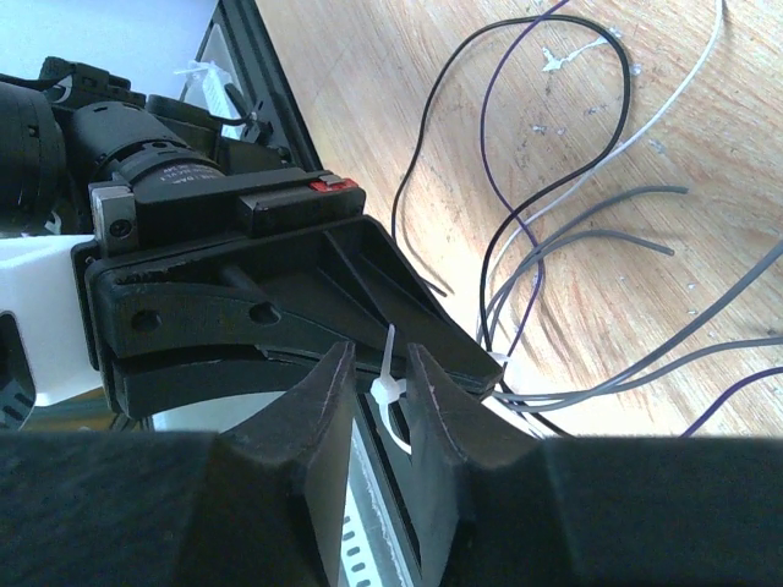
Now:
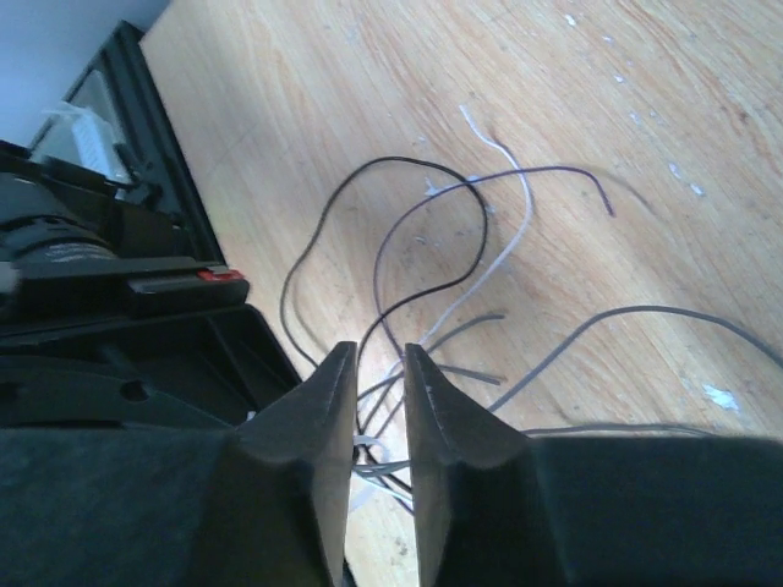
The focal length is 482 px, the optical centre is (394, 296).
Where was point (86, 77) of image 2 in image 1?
[209, 33]
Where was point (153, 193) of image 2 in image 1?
[264, 131]
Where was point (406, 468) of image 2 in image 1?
[527, 411]
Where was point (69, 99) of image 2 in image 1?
[198, 58]
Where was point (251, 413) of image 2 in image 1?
on the gripper
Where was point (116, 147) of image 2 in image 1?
[227, 88]
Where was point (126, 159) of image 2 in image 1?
[239, 101]
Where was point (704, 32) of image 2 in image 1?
out of view
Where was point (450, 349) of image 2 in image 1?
[580, 262]
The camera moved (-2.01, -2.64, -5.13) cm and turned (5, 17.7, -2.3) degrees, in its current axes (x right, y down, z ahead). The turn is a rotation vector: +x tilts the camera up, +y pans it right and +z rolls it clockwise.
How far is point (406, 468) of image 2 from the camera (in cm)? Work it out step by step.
Match in image 1: (527, 411)
Lens distortion: small
Corrected for the turn = (527, 411) rotated by (-5, -17.7, 2.3) degrees = (371, 454)
Shift in x = 371 − 406 = -35 px
Pixels from centre = 371 − 394 = -23 px
Depth = (focal length × move right − pixels from centre × move ahead) ÷ shift = (482 × (-2.01) − (-23) × (-5.13)) ÷ (-35) = (-968.82 − 117.99) ÷ (-35) = -1086.81 ÷ (-35) = 31.1 cm
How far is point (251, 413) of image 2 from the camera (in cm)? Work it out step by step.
Match in image 1: it moves with the camera, so can't triangulate
Depth ≈ 8.8 cm
